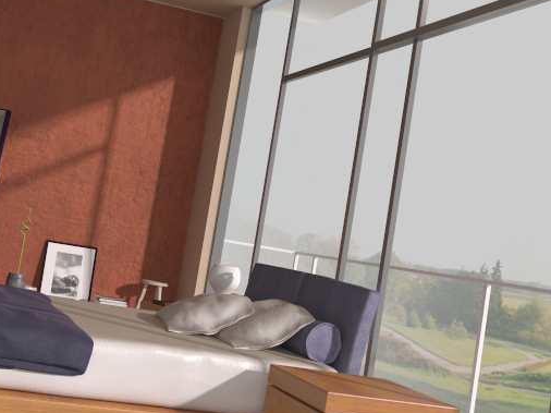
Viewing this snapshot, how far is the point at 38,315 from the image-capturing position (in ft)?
13.5

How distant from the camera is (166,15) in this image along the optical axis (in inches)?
350

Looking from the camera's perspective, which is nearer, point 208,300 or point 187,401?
point 187,401

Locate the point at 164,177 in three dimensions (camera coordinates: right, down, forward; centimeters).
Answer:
(-102, -27, 890)

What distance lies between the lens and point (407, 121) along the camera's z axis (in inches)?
217

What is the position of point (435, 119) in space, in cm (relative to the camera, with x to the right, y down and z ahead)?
(412, -226, 2506)

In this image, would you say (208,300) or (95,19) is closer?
(208,300)

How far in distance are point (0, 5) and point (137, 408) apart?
5366mm

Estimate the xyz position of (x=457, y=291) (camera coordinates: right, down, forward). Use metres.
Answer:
(4.54, 2.10, 24.46)

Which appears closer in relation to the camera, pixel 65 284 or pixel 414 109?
pixel 65 284

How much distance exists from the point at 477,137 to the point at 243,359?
69.6ft

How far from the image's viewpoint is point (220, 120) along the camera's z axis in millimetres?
8585

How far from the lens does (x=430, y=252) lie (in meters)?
24.8

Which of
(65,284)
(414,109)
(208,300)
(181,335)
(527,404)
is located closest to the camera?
(181,335)

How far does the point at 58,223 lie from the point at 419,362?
56.9 feet

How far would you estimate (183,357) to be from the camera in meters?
4.16

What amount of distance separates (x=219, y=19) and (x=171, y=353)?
18.0ft

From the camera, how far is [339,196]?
2569cm

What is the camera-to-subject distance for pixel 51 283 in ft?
27.8

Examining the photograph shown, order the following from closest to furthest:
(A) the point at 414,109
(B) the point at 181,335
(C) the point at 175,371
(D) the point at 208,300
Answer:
(C) the point at 175,371, (B) the point at 181,335, (D) the point at 208,300, (A) the point at 414,109

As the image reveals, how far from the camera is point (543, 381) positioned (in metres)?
23.6

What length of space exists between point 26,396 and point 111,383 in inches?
14.0

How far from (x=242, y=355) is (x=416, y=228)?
68.9 ft
